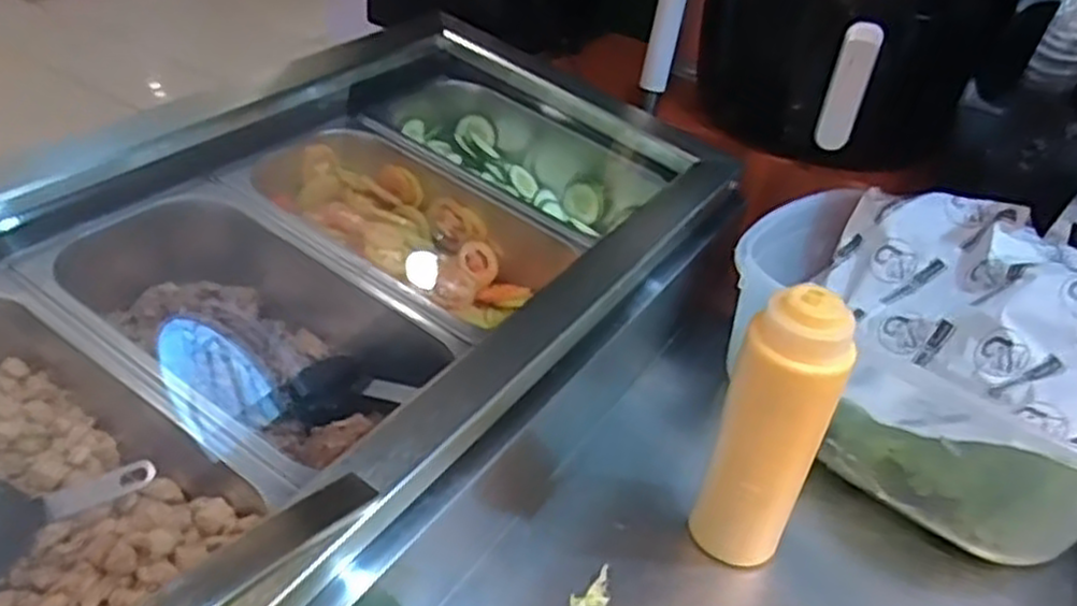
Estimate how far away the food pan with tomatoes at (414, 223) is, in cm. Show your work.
Opposite edges: (265, 155), (527, 300)
Physical size ~ 27.3 cm
Apparent size = sqrt((527 - 265)**2 + (300 - 155)**2) = 299 px
Focal length ~ 810 px
Distance from the camera = focal length * physical size / apparent size = 810 * 27.3 / 299 = 74.0 cm
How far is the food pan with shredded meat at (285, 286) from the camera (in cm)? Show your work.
Opposite edges: (15, 268), (451, 357)
Physical size ~ 33.7 cm
Apparent size = sqrt((451 - 15)**2 + (357 - 268)**2) = 445 px
Distance from the camera = focal length * physical size / apparent size = 810 * 33.7 / 445 = 61.3 cm
